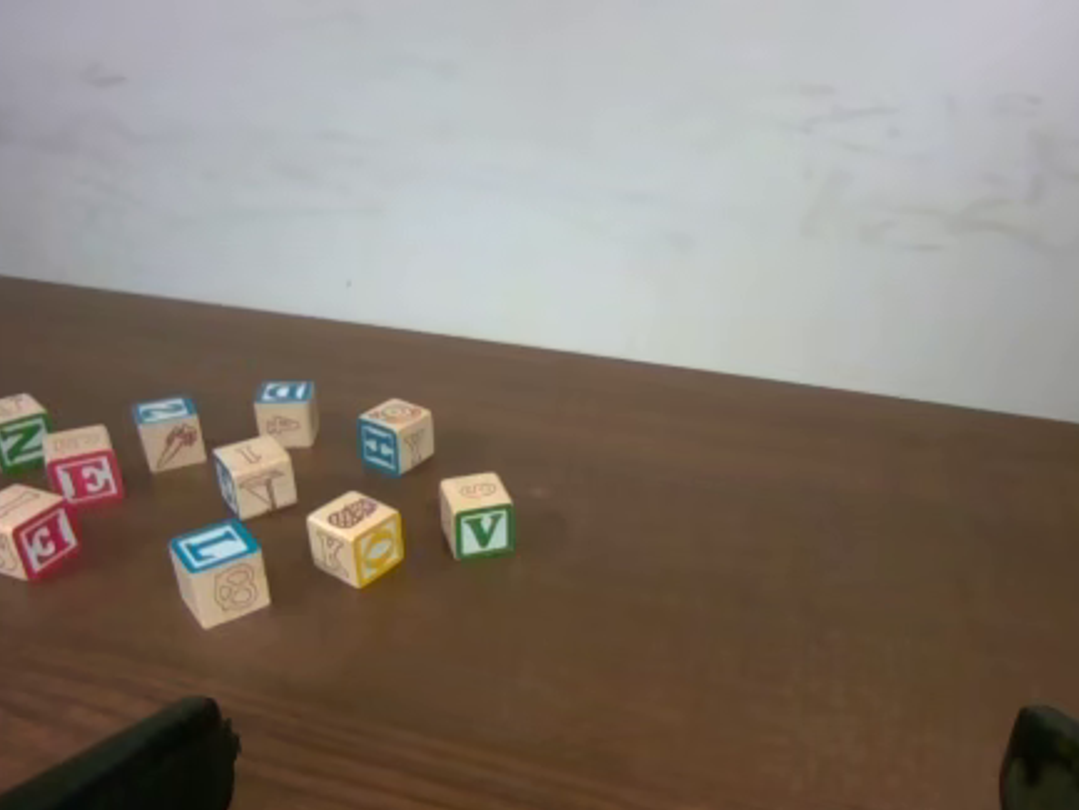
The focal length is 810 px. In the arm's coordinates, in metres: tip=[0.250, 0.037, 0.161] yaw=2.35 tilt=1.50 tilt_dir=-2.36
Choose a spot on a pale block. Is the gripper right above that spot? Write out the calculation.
Pale block: at (357, 527)
Going straight down, the gripper lands: below the picture
Error right in the picture ~ -0.112 m
Error up in the picture ~ 0.241 m
Picture right, in the arm's axes = (cos(yaw), sin(yaw)) = (cos(2.35), sin(2.35)) = (-0.703, 0.711)
Picture up, in the arm's axes = (-sin(yaw), cos(yaw)) = (-0.711, -0.703)
Move = error right * picture right + error up * picture up = -0.112 * (-0.703, 0.711) + 0.241 * (-0.711, -0.703) = (-0.093, -0.249) m
Target = tip + move = (0.250, 0.037) + (-0.093, -0.249) = (0.157, -0.212) m
Distance to move = sqrt((-0.093)**2 + (-0.249)**2) = 0.266 m
Lined up (within 0.02 m)? 0.266 >= 0.02, so no
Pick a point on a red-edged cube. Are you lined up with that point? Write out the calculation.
Red-edged cube: at (80, 457)
Going straight down, the gripper lands: below the picture
Error right in the picture ~ -0.268 m
Error up in the picture ~ 0.290 m
Picture right, in the arm's axes = (cos(yaw), sin(yaw)) = (cos(2.35), sin(2.35)) = (-0.703, 0.711)
Picture up, in the arm's axes = (-sin(yaw), cos(yaw)) = (-0.711, -0.703)
Move = error right * picture right + error up * picture up = -0.268 * (-0.703, 0.711) + 0.290 * (-0.711, -0.703) = (-0.018, -0.394) m
Target = tip + move = (0.250, 0.037) + (-0.018, -0.394) = (0.232, -0.357) m
Distance to move = sqrt((-0.018)**2 + (-0.394)**2) = 0.394 m
Lined up (within 0.02 m)? 0.394 >= 0.02, so no
